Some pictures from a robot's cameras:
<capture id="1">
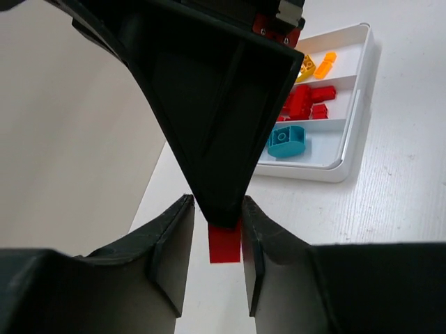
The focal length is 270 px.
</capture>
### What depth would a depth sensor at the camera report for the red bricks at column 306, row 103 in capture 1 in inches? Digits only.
18.1

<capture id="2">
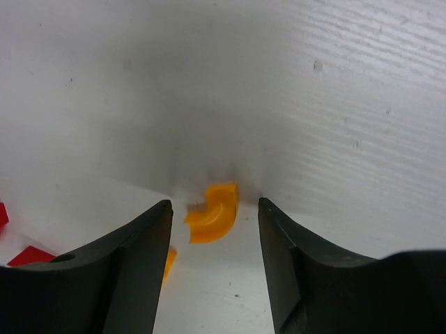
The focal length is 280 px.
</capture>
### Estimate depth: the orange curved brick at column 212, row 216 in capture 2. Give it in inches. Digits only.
6.1

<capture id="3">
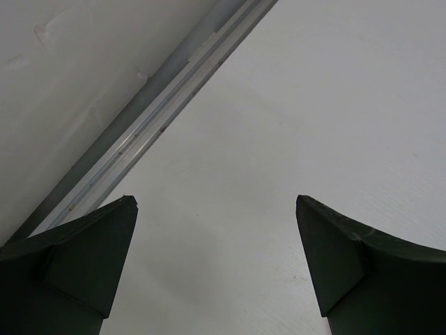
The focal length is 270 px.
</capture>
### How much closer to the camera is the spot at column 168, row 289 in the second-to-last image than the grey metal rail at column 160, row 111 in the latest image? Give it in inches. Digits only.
6.0

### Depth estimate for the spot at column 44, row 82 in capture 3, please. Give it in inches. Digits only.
9.7

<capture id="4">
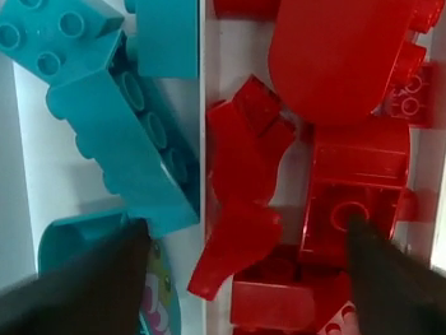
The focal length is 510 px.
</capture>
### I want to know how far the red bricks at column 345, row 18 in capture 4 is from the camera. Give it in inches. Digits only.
5.4

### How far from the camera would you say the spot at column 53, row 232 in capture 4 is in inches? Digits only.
7.3

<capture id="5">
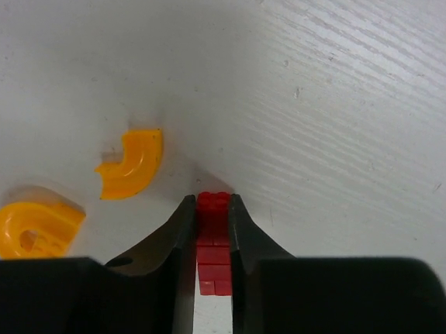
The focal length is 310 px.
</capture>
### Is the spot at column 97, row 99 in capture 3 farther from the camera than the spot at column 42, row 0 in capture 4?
yes

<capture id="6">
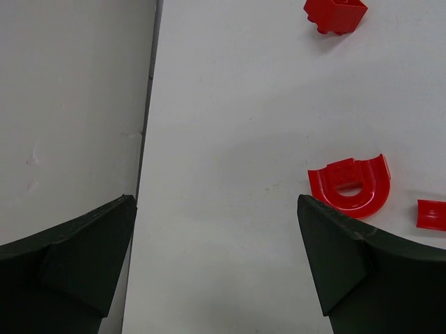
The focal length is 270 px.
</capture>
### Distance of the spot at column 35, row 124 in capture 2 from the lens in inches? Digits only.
6.1

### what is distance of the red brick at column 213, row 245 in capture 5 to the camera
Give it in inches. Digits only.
5.6

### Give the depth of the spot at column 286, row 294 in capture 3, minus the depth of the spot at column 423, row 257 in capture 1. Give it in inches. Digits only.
8.6

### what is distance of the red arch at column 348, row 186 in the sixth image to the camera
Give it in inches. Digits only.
7.1

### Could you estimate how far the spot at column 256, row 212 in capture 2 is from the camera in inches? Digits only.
6.1

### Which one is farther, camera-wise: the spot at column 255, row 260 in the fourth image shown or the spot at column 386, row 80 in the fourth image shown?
spot at column 255, row 260 in the fourth image shown

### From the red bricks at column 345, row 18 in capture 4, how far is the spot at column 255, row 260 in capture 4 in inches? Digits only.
3.2

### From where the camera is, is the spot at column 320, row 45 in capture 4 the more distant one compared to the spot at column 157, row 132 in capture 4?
no

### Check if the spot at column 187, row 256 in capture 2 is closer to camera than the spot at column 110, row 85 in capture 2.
no

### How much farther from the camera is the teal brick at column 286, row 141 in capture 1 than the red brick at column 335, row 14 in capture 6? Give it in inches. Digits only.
9.5

